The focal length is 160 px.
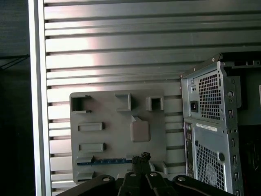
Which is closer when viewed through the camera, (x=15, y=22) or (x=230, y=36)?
(x=230, y=36)

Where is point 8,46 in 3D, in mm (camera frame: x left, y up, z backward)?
(939, 412, -1234)

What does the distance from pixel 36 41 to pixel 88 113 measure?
0.21m

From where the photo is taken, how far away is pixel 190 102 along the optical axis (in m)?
0.36

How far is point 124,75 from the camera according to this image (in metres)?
0.38

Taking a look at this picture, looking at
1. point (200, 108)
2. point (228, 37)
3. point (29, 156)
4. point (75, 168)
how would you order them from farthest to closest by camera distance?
1. point (29, 156)
2. point (228, 37)
3. point (75, 168)
4. point (200, 108)

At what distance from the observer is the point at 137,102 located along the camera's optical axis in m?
0.38

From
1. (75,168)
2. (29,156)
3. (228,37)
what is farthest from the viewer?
(29,156)

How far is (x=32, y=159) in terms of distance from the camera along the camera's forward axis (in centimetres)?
118.1

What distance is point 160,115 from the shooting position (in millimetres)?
377

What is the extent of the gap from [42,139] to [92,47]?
247mm

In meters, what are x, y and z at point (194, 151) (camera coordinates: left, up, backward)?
(-0.128, -0.103, -0.322)

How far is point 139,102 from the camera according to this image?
14.82 inches

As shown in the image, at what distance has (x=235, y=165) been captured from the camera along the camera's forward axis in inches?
8.25

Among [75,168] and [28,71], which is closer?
[75,168]

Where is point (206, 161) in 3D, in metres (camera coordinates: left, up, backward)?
(-0.130, -0.105, -0.272)

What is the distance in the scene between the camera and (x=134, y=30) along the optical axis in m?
0.39

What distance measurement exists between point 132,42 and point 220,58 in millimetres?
221

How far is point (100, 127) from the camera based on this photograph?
0.36 meters

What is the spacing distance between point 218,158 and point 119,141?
0.21 metres

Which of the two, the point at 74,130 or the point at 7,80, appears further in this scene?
the point at 7,80

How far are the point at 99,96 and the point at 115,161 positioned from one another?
150 millimetres

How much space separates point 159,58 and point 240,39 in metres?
0.21
